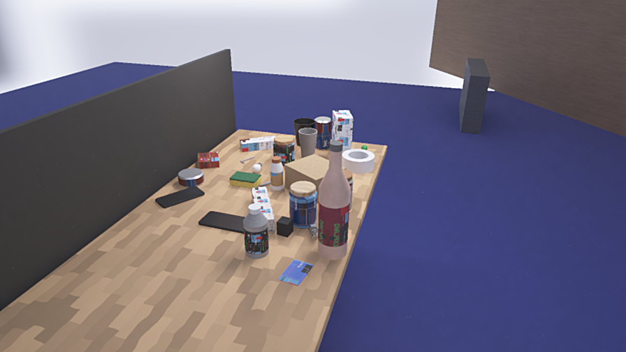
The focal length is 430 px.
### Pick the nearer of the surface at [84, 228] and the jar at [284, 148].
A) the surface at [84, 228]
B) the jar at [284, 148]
A

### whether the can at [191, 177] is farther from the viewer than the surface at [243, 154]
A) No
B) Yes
A

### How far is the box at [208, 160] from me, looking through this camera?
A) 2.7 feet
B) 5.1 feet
B

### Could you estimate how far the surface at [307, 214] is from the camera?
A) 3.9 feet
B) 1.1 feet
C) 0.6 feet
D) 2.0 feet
A

